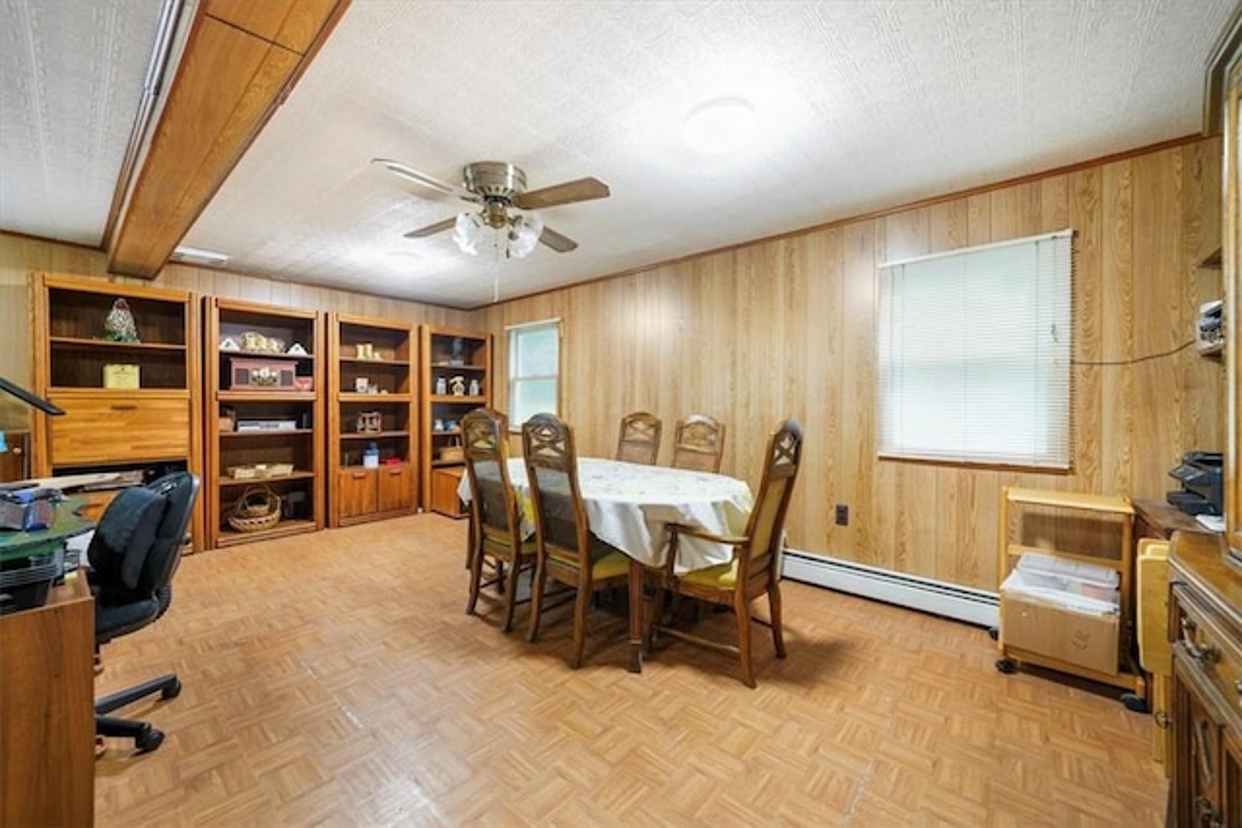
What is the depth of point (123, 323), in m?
3.660
